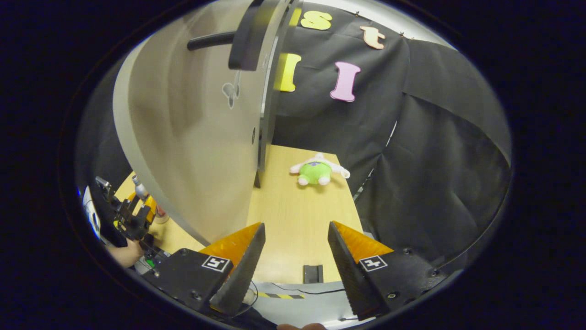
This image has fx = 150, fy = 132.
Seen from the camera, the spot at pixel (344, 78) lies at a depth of 65.0cm.
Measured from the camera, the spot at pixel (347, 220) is 49.6cm away.
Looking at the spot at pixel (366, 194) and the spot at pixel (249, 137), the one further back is the spot at pixel (366, 194).
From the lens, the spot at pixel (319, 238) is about 42.4cm away.
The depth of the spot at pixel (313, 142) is 92.7cm.
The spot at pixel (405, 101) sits 62.6cm from the camera.
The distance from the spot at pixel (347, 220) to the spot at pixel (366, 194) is 72.6cm.
